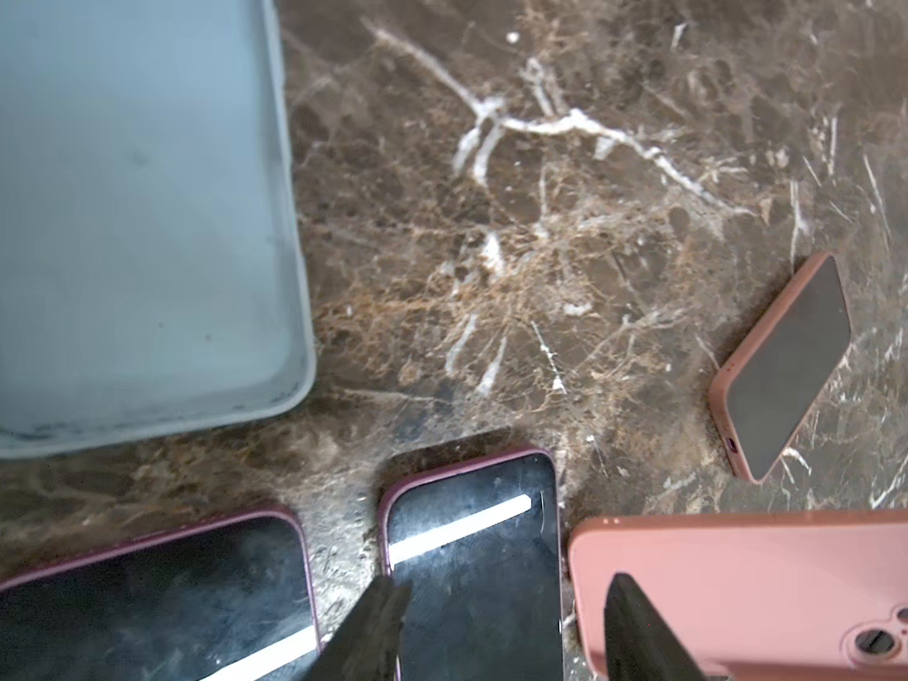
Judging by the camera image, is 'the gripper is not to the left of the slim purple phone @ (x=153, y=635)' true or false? true
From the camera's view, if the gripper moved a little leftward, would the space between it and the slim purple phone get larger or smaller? smaller
